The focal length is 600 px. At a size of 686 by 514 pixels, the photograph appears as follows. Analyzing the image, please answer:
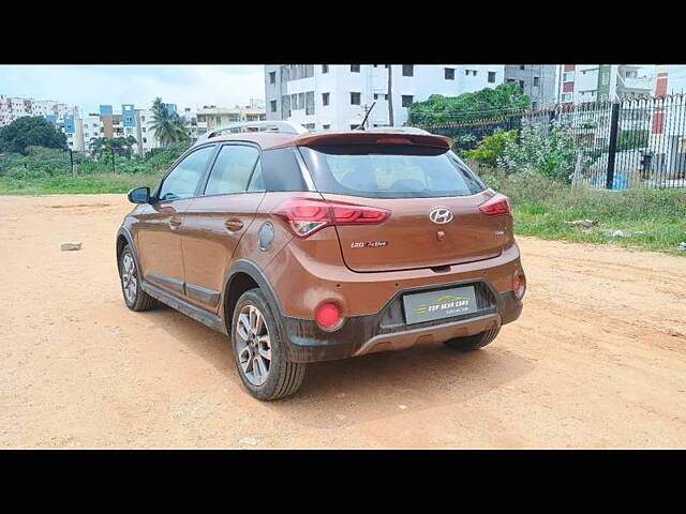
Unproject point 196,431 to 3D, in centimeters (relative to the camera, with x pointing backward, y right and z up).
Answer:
(-337, -82, -98)

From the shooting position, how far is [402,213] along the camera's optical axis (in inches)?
138

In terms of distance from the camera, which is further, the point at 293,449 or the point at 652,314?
the point at 652,314

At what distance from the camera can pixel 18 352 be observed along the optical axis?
4.83 m

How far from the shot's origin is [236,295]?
4059 millimetres

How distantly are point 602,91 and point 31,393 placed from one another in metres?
62.4

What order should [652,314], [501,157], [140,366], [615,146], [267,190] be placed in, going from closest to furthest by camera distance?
[267,190] < [140,366] < [652,314] < [615,146] < [501,157]

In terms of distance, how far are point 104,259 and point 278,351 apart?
6580 millimetres

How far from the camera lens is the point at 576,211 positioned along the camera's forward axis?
11.9 meters

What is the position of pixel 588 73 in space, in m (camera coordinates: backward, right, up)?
(-58.34, 23.99, 17.93)

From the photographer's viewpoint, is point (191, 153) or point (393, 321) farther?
point (191, 153)

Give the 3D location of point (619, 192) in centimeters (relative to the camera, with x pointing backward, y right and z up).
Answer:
(-1277, 589, 138)

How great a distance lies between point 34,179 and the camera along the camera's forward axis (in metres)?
32.8

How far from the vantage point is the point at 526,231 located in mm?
10789

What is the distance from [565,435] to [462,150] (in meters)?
17.5

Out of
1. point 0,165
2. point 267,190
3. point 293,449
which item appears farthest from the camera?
point 0,165

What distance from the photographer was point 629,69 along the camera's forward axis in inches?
2482

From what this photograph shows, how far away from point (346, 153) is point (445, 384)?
165 centimetres

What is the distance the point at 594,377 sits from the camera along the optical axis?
4.01 meters

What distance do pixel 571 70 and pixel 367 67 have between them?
27.0 metres

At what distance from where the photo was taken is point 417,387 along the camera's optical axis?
13.0ft

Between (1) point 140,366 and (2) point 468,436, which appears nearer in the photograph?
(2) point 468,436

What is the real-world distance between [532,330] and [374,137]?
238cm
